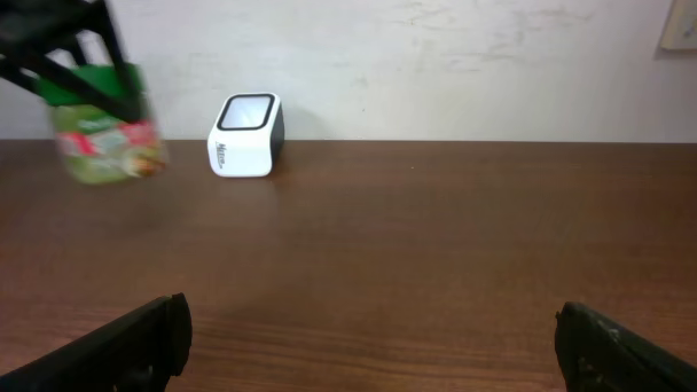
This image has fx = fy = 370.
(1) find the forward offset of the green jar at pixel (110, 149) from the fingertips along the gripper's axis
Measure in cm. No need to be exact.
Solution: 18cm
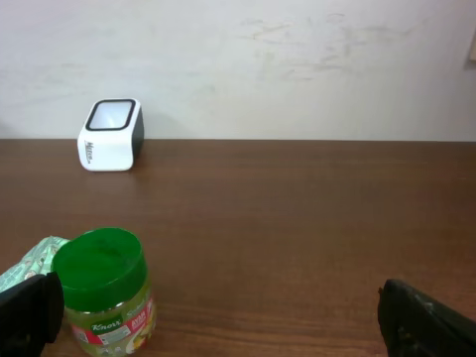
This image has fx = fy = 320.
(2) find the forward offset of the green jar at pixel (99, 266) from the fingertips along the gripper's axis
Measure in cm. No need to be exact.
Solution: 11cm
